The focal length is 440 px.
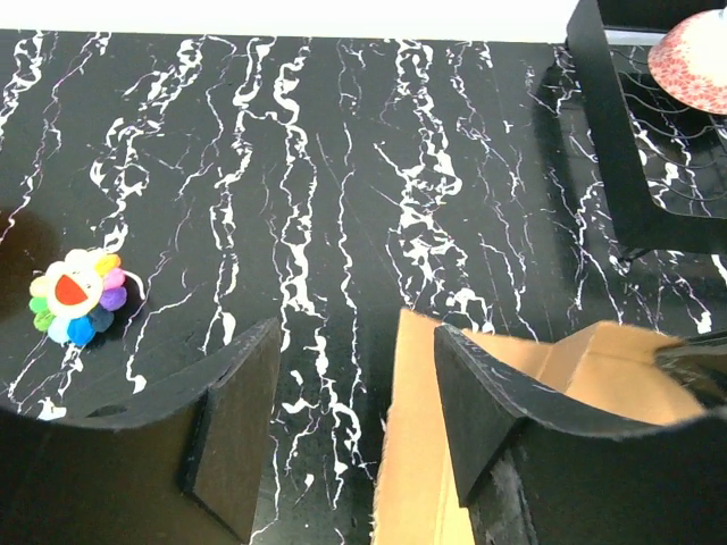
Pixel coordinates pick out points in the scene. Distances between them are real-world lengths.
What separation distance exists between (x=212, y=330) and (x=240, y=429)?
0.238 meters

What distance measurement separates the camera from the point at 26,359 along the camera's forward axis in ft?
1.012

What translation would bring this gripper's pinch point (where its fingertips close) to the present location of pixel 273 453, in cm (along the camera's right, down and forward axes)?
(-5.8, 9.6, 13.9)

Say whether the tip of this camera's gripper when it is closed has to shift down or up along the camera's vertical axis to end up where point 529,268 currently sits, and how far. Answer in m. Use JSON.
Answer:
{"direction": "up", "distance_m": 0.026}

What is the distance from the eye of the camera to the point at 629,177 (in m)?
0.337

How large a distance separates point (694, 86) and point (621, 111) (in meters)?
0.129

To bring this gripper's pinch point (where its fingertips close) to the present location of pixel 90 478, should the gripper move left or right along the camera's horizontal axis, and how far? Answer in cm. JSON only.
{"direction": "left", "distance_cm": 3.0}

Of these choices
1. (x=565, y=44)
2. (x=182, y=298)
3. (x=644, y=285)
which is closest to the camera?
(x=182, y=298)

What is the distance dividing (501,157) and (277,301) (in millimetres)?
247

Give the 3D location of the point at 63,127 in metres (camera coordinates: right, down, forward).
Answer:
(-0.281, -0.138, 0.407)

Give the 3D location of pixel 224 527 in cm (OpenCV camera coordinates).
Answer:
(-2.9, 5.3, 9.2)

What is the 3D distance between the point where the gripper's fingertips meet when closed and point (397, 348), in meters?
0.181

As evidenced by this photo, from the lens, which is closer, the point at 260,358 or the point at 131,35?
the point at 260,358

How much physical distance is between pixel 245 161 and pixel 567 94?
33.6 cm

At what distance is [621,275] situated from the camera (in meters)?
0.362

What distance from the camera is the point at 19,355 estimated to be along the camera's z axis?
1.015ft

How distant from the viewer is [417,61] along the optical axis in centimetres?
47.0

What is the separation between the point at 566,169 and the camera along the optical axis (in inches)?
16.21

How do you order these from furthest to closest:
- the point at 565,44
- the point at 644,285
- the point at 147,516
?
1. the point at 565,44
2. the point at 644,285
3. the point at 147,516

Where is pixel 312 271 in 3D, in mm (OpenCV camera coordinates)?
(-41, -4, 351)

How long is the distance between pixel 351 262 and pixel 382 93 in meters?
0.198

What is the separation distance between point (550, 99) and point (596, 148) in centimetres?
9.5

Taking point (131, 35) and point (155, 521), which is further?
point (131, 35)

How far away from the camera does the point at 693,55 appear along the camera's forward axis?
1.338 feet

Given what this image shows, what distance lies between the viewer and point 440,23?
494 mm

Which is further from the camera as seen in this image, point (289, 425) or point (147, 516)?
point (289, 425)

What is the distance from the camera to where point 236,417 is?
0.325ft
